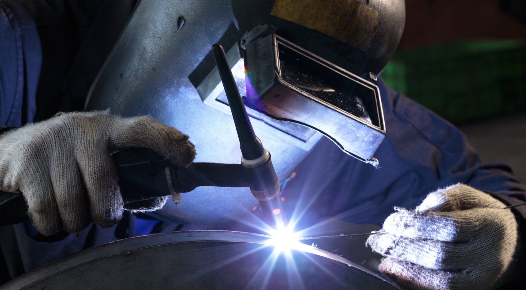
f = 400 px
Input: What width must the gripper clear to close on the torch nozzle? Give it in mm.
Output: 16 mm
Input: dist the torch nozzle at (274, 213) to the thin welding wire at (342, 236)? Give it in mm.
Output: 97 mm
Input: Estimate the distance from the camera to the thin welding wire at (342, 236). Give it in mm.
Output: 373 mm
